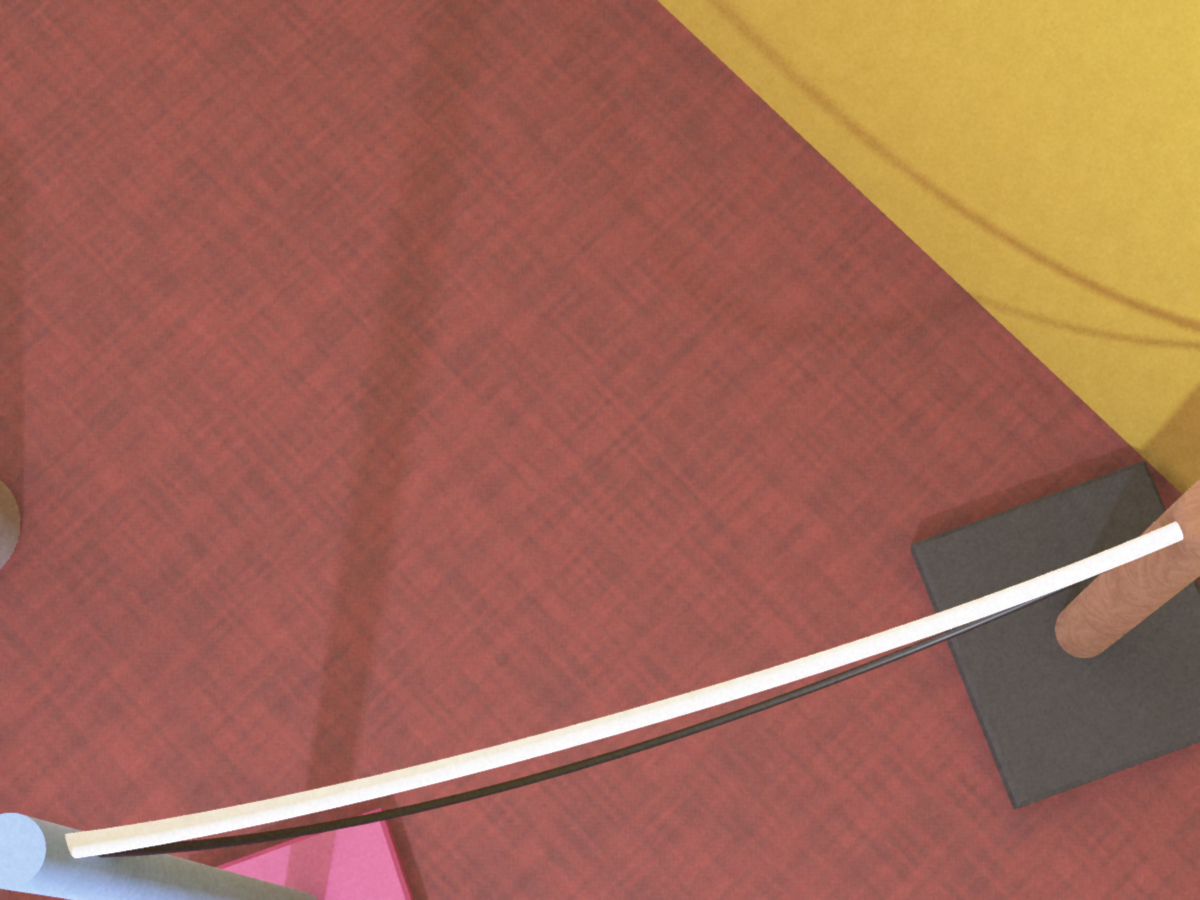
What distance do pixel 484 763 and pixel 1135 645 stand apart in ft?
1.25

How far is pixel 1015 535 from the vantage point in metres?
0.94

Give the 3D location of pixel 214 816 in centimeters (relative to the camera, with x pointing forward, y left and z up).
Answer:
(57.1, 9.9, -9.4)

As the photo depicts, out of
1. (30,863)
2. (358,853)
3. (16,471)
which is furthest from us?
(16,471)

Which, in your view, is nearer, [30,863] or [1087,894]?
[30,863]

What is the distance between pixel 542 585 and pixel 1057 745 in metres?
0.23

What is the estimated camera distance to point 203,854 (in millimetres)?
929

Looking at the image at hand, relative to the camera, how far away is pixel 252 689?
0.94 m

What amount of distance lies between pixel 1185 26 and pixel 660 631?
1.255 feet

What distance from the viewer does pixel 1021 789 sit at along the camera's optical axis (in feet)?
2.99

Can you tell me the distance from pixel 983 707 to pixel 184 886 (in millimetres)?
390

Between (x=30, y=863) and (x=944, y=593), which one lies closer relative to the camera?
(x=30, y=863)

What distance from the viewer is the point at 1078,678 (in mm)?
920

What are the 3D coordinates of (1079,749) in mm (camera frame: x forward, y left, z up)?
(913, -198, -123)

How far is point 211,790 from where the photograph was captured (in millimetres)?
935

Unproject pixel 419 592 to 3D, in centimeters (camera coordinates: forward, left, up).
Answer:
(95.2, 7.8, -6.1)

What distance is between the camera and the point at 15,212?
3.278 ft

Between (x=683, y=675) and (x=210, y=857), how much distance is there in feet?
0.70

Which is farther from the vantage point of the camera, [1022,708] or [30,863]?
[1022,708]

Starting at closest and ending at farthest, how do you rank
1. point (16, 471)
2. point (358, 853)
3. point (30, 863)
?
point (30, 863)
point (358, 853)
point (16, 471)

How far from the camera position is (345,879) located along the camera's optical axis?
2.984ft

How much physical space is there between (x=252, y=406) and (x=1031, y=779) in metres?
0.37

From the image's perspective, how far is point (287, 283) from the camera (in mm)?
987
